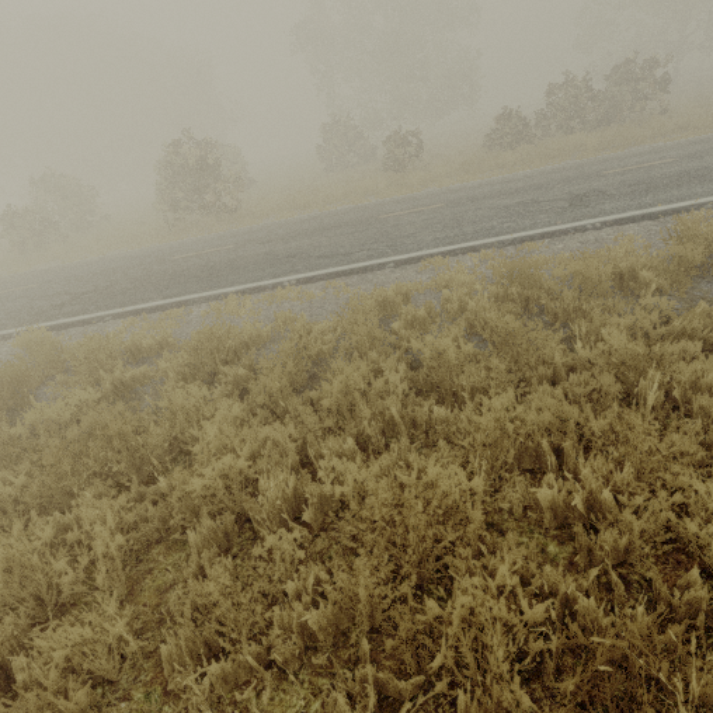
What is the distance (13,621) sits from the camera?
10.1ft

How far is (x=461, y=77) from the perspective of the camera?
31.4 m

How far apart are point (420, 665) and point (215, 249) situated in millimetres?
11389

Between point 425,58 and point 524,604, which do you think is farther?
point 425,58

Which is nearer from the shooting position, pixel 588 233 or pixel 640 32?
pixel 588 233

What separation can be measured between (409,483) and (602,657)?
1.45m

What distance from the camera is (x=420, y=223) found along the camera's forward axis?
34.3ft

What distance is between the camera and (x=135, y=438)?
4.41 metres

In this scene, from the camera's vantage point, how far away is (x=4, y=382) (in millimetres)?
5849

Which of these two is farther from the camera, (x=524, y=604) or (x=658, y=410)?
(x=658, y=410)

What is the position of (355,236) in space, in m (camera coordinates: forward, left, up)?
(10.52, 0.04, 2.89)

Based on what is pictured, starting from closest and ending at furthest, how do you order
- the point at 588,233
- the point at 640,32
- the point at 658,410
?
the point at 658,410, the point at 588,233, the point at 640,32

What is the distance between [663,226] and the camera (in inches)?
316

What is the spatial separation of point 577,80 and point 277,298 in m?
18.8

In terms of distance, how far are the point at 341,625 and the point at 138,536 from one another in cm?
197

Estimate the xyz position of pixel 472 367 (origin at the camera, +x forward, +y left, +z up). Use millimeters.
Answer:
(4644, -1161, -85)

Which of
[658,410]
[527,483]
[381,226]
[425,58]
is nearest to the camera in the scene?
[527,483]

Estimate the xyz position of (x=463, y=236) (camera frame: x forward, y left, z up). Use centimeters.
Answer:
(909, -216, 247)

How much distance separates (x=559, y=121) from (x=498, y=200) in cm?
1265

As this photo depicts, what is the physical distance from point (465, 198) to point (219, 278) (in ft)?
22.6

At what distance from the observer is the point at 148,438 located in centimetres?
480

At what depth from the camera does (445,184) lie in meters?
15.7
